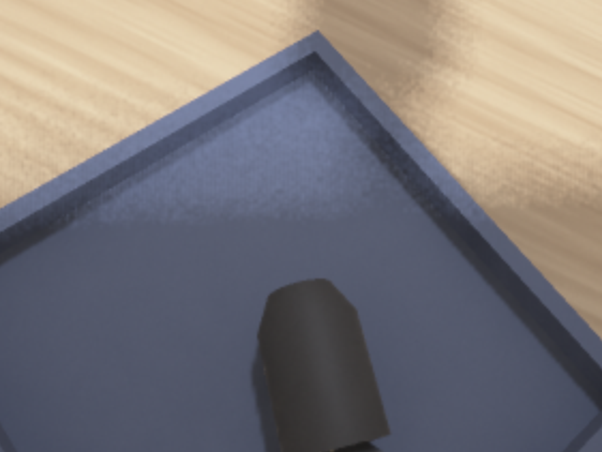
[INFO] depth to the tray at 161,367: 13 cm.
[INFO] the plug at 326,408 z-depth: 11 cm.
[INFO] the point at 489,65 camera distance: 17 cm.
[INFO] the point at 22,202/the point at 358,61 farther from lens: The point at 358,61.
[INFO] line length the point at 43,408 to the plug at 326,408: 6 cm.
[INFO] estimated 3D distance, the tray at 161,367 to the point at 37,258: 4 cm.
[INFO] the point at 110,358 distance to camera: 13 cm.
